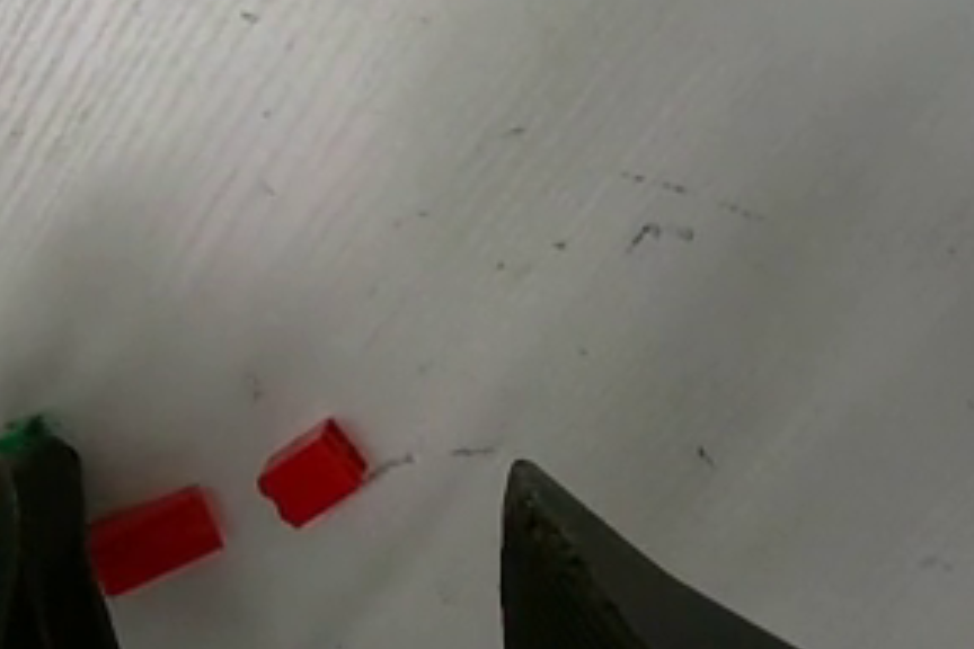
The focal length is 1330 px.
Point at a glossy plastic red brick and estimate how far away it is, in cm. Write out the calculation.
Location: (319, 468)
Opposite edges: (272, 501), (354, 447)
Size in pixels = √((354 − 272)² + (501 − 447)²) = 98 px
Actual size ≈ 2.4 cm
Distance = focal length × actual size ÷ size in pixels = 1330 × 2.4 ÷ 98 = 32.6 cm
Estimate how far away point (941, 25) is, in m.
0.28
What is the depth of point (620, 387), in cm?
31.3
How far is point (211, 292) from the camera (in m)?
0.33
